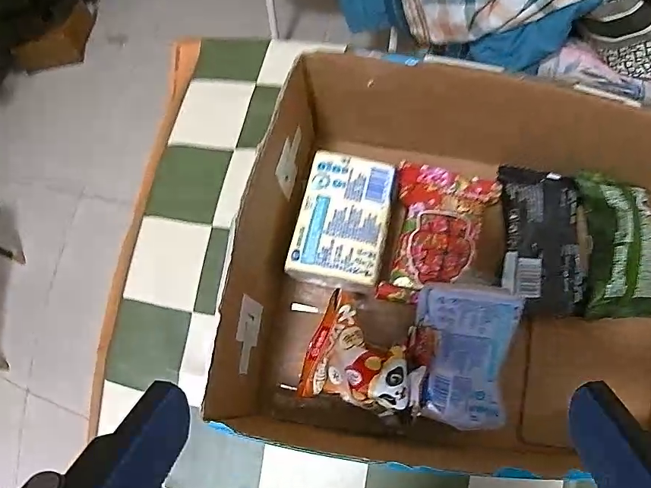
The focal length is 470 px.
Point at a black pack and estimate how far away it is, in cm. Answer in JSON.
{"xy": [541, 241], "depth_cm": 34.4}
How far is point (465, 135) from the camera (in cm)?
35.3
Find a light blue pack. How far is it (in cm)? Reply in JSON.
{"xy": [465, 355], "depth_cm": 28.2}
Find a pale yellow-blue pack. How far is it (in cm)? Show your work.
Location: (341, 218)
Edge pixels: (299, 211), (387, 229)
Size in the image = √((387 − 299)² + (229 − 211)²) = 90 px
Actual size ≈ 6.2 cm
Depth = focal length × actual size ÷ size in the image = 470 × 6.2 ÷ 90 = 32.4 cm
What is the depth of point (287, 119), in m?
0.300
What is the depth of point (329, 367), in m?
0.292
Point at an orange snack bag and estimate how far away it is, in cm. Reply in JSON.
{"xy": [355, 359], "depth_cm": 28.0}
